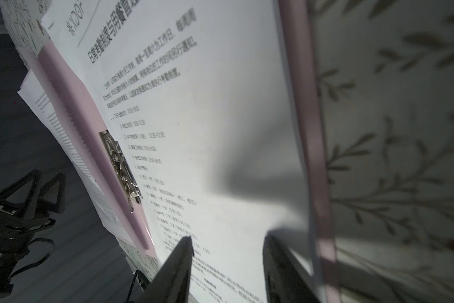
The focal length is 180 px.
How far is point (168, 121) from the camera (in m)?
0.103
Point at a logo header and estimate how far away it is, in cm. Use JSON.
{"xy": [78, 16], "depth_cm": 12.3}
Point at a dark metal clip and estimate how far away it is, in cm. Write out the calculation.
Location: (118, 161)
Endpoints: (107, 131), (134, 200)
Apparent size = √((134 − 107)² + (200 − 131)²) = 74 px
Real size ≈ 8.3 cm
Depth = focal length × real size ÷ apparent size = 180 × 8.3 ÷ 74 = 20.2 cm
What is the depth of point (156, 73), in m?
0.091
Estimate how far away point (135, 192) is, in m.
0.210
